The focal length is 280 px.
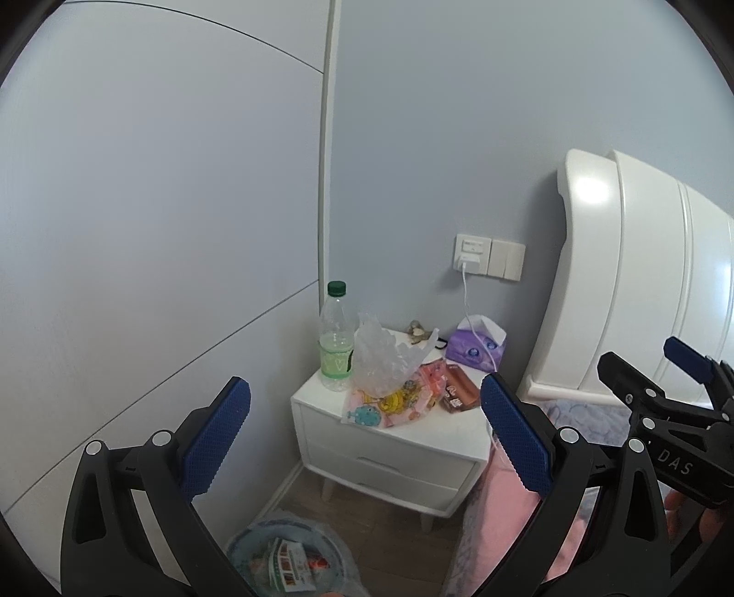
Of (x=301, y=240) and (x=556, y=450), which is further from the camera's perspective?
(x=301, y=240)

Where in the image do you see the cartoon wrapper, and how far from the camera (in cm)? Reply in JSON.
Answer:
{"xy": [390, 404], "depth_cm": 48.9}

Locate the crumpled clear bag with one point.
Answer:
[383,363]

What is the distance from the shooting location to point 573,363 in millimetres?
463

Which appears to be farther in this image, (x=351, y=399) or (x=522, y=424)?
(x=351, y=399)

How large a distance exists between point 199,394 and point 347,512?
2.081 ft

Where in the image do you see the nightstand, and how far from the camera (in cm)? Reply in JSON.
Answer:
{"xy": [413, 441], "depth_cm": 44.3}

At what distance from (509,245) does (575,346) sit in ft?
0.869

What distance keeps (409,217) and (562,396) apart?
0.541 meters

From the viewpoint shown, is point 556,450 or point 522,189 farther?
point 522,189

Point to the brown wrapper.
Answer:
[456,392]

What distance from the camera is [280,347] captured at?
0.651m

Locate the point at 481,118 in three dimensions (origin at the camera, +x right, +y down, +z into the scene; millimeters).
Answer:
(258, -401, 478)

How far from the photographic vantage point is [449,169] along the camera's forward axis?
557mm

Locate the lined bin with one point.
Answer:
(289, 556)

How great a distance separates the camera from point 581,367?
45.7 cm

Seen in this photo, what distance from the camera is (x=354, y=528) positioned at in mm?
678

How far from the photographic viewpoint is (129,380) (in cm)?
30.4

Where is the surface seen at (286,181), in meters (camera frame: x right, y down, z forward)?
(-0.161, -0.259, 0.544)

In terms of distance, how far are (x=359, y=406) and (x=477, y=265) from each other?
0.406 m

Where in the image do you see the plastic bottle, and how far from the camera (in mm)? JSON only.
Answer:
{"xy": [336, 341], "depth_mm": 496}

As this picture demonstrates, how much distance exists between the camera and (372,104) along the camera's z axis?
552 mm

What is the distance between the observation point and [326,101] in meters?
0.557
